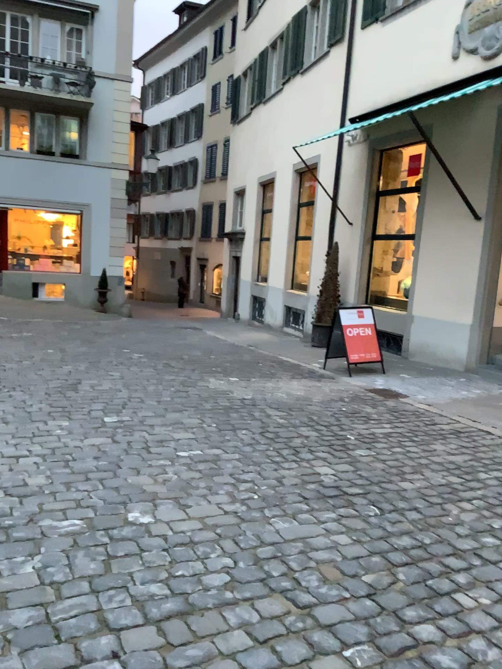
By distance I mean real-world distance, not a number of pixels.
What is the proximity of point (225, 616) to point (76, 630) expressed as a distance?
0.53 metres

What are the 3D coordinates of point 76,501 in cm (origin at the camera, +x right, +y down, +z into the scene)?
(-90, 91, 287)

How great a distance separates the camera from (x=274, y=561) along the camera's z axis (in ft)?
8.13

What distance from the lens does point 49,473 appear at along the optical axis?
3217 mm

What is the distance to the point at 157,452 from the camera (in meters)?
3.79

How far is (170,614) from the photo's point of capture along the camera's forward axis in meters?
2.03

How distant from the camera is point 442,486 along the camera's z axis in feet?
11.9

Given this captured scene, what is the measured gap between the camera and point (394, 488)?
138 inches

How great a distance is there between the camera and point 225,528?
9.07ft

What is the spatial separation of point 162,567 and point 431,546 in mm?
1346

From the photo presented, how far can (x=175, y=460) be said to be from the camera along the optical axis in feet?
12.1

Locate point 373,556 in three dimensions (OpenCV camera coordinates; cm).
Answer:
(58, 108, 260)

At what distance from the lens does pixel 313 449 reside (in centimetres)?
418

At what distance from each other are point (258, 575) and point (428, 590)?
726mm

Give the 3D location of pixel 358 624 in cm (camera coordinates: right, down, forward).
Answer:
(41, 112, 209)
